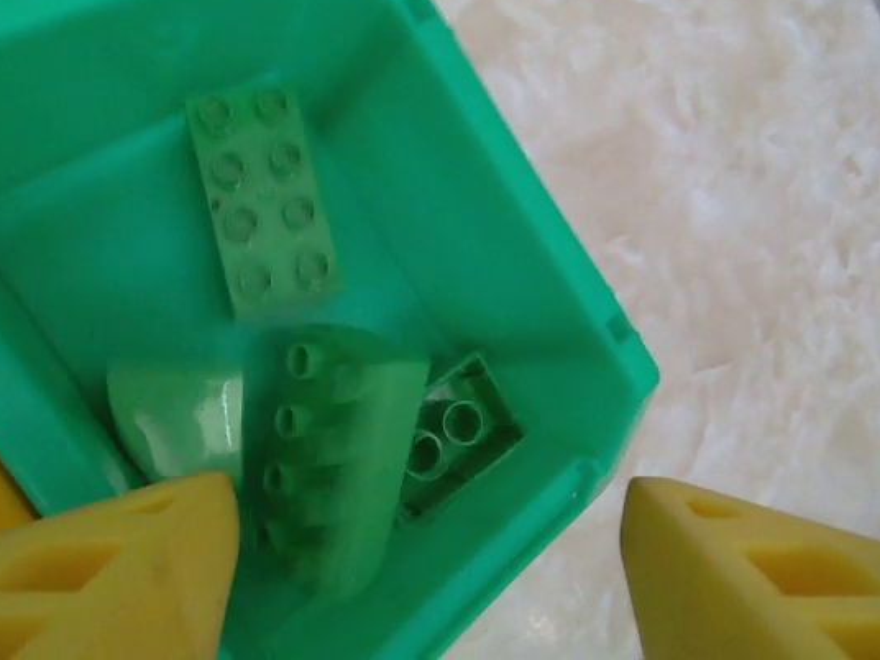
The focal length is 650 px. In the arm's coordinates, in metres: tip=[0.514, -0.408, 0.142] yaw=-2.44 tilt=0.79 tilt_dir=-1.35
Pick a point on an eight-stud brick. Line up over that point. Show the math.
Eight-stud brick: pixel (260, 202)
Going straight down, the gripper lands at: (293, 466)
Error right in the picture: about -0.012 m
Error up in the picture: about 0.071 m
Picture right, in the arm's axes = (cos(yaw), sin(yaw)) = (cos(-2.44), sin(-2.44)) = (-0.764, -0.645)
Picture up, in the arm's axes = (-sin(yaw), cos(yaw)) = (0.645, -0.764)
Move = error right * picture right + error up * picture up = -0.012 * (-0.764, -0.645) + 0.071 * (0.645, -0.764) = (0.055, -0.047) m
New position = tip + move = (0.514, -0.408) + (0.055, -0.047) = (0.569, -0.455) m
Length of the move = sqrt(0.055^2 + (-0.047)^2) = 0.072 m
Lined up to begin with (within 0.02 m)? 0.072 >= 0.02, so no
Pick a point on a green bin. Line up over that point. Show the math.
Green bin: pixel (550, 250)
Going straight down, the gripper lands at: (293, 466)
Error right in the picture: about 0.047 m
Error up in the picture: about 0.052 m
Picture right, in the arm's axes = (cos(yaw), sin(yaw)) = (cos(-2.44), sin(-2.44)) = (-0.764, -0.645)
Picture up, in the arm's axes = (-sin(yaw), cos(yaw)) = (0.645, -0.764)
Move = error right * picture right + error up * picture up = 0.047 * (-0.764, -0.645) + 0.052 * (0.645, -0.764) = (-0.002, -0.070) m
New position = tip + move = (0.514, -0.408) + (-0.002, -0.070) = (0.512, -0.478) m
Length of the move = sqrt((-0.002)^2 + (-0.070)^2) = 0.070 m
Lined up to begin with (within 0.02 m)? 0.070 >= 0.02, so no
